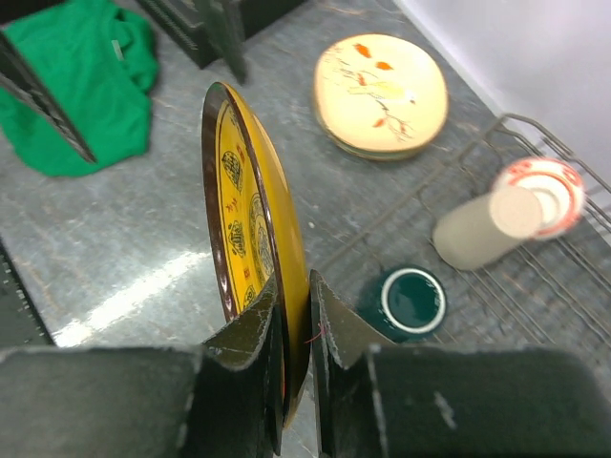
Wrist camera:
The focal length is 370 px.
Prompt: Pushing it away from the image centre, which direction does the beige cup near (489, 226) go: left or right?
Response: Right.

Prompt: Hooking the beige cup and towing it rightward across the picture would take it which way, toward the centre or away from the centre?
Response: Away from the centre.

